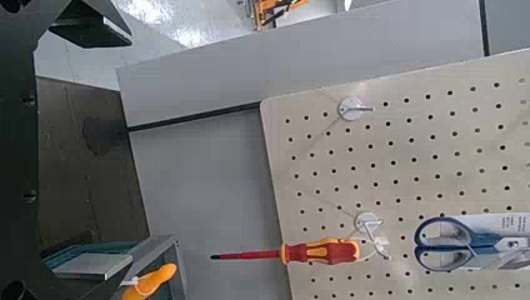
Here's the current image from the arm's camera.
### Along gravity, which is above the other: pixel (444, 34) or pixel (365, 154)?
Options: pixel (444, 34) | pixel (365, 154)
pixel (365, 154)

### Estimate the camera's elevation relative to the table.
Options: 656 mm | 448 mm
448 mm

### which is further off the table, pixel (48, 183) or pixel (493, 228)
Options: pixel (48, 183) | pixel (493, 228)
pixel (48, 183)

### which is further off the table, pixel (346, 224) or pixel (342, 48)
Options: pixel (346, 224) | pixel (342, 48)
pixel (346, 224)

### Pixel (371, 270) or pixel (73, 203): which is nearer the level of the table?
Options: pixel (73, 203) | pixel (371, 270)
pixel (371, 270)

